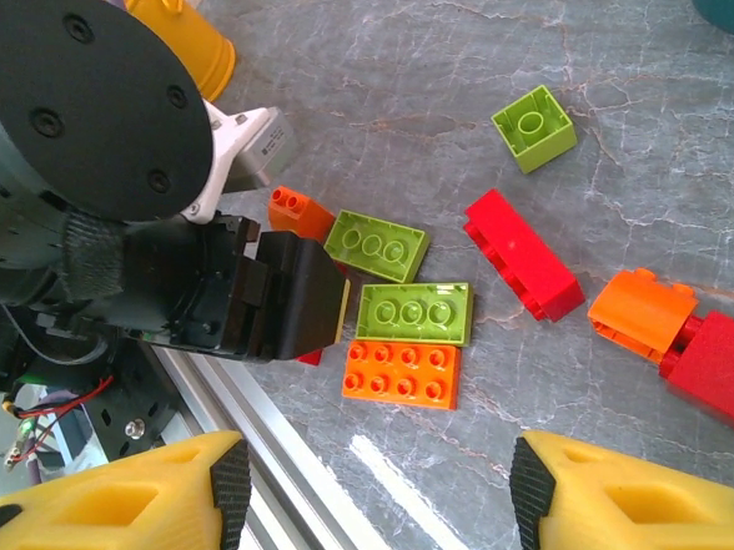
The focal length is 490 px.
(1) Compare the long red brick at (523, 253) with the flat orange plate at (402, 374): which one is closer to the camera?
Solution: the long red brick
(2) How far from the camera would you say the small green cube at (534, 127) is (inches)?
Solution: 10.1 inches
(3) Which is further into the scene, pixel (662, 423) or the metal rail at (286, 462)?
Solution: the metal rail at (286, 462)
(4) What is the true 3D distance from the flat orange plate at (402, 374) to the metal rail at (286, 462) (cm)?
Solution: 9.2 centimeters
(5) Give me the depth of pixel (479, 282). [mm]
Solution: 260 millimeters
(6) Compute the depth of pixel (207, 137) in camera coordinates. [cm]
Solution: 13.8 centimeters
